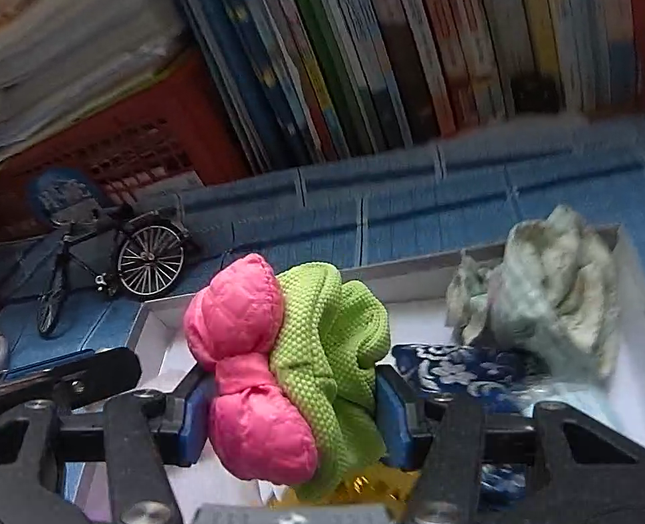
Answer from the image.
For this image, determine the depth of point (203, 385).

11.2 cm

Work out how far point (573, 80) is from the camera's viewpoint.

35.8 cm

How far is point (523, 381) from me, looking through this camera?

19.6 cm

